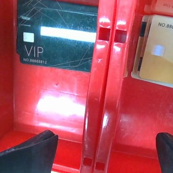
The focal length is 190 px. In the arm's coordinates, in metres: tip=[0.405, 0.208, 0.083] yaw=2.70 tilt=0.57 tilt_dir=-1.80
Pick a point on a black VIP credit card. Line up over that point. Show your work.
Black VIP credit card: at (56, 40)
Spot straight below the gripper: (105, 133)
Error right in the image ≈ -0.056 m
Error up in the image ≈ 0.070 m
Image right, in the arm's axes = (cos(yaw), sin(yaw)) = (cos(2.70), sin(2.70)) = (-0.904, 0.427)
Image up, in the arm's axes = (-sin(yaw), cos(yaw)) = (-0.427, -0.904)
Move = error right × image right + error up × image up = -0.056 × (-0.904, 0.427) + 0.070 × (-0.427, -0.904) = (0.021, -0.087) m
Target = tip + move = (0.405, 0.208) + (0.021, -0.087) = (0.426, 0.121) m
Length of the move = √(0.021² + (-0.087)²) = 0.089 m
Lined up before moving (within 0.02 m)? 0.089 ≥ 0.02, so no
